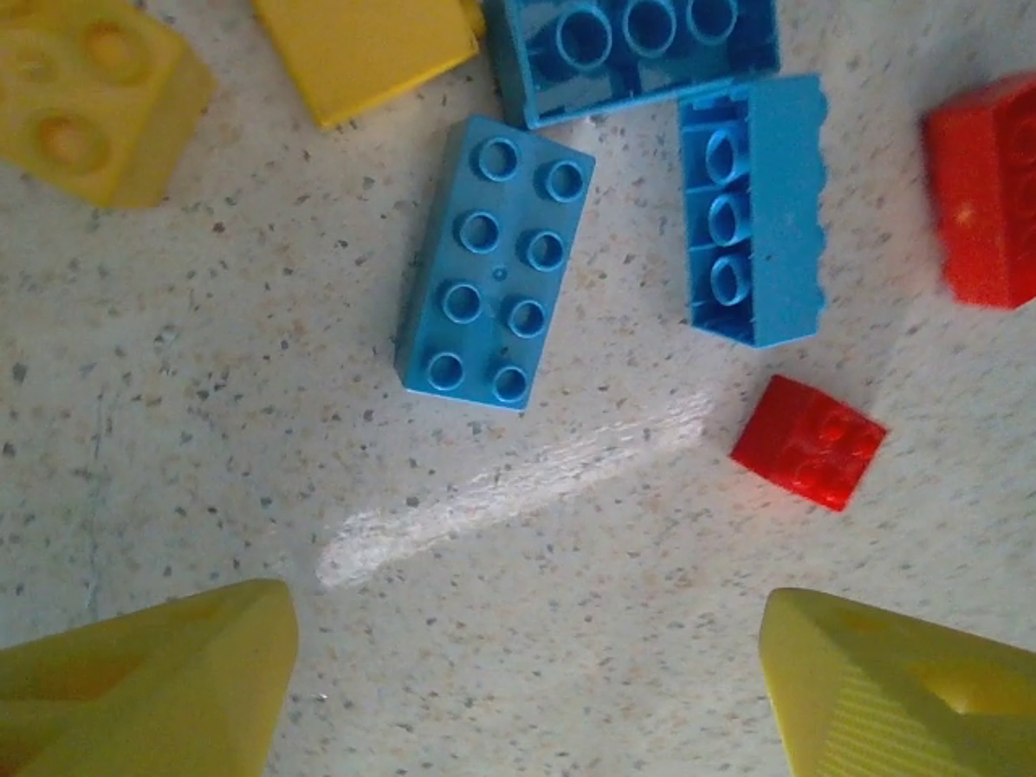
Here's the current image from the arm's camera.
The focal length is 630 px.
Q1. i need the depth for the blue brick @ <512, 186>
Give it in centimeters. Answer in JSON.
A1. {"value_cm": 14.3}

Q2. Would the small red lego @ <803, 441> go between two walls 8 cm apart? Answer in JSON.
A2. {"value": true}

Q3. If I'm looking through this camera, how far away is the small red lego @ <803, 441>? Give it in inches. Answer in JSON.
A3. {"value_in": 7.4}

